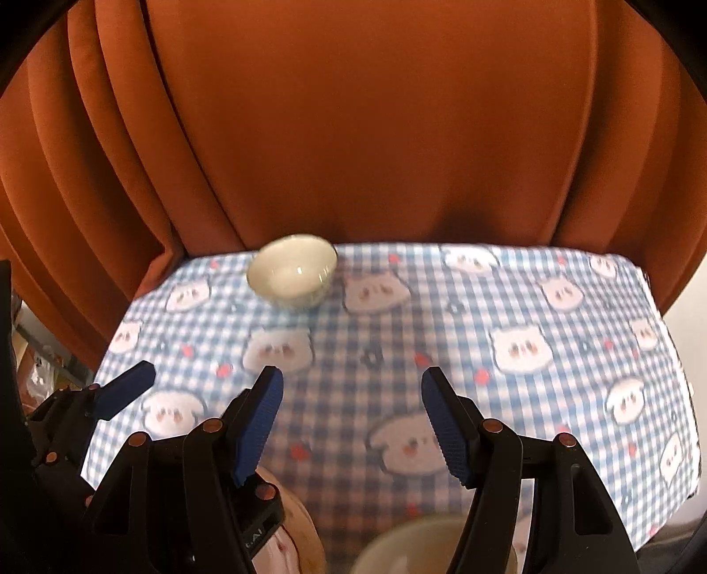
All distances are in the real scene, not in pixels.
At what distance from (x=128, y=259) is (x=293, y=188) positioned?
42.2cm

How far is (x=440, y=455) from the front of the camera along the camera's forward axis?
0.818 feet

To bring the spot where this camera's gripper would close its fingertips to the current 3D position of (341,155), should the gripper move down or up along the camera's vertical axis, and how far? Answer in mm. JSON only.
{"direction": "up", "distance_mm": 245}

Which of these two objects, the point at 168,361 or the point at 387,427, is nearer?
the point at 387,427

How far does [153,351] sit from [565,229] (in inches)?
31.35

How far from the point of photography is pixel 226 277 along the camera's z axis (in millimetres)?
455

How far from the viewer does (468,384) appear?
299 mm

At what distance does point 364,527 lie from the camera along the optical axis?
20.4 cm

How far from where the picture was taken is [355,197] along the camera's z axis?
0.404 m

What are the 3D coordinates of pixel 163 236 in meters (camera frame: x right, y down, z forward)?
(-0.343, -0.122, 0.402)

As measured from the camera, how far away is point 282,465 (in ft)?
0.832

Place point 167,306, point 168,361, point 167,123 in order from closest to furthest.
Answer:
1. point 167,123
2. point 168,361
3. point 167,306

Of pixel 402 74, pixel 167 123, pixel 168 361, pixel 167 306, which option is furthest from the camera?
pixel 167 306

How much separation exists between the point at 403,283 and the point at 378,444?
24.1 centimetres

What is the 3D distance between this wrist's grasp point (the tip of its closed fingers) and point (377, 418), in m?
0.183

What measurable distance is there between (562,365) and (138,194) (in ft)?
2.324

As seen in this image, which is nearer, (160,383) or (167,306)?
(160,383)

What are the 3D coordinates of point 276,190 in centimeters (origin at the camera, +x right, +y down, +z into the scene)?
(-11.7, -17.8, 39.2)

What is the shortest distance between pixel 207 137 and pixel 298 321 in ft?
1.021

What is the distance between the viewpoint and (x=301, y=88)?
0.262 meters

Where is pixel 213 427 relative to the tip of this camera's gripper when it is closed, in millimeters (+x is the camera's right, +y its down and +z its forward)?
(-46, 4, -56)

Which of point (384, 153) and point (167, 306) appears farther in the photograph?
point (167, 306)

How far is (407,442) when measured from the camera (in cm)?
26.4

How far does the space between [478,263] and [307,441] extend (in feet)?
1.252

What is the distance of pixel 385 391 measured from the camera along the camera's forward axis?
0.306 metres

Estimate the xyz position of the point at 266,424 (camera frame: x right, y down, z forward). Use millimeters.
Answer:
(-32, 46, 91)

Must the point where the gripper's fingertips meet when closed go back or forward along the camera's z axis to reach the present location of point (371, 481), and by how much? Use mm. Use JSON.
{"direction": "forward", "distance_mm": 109}
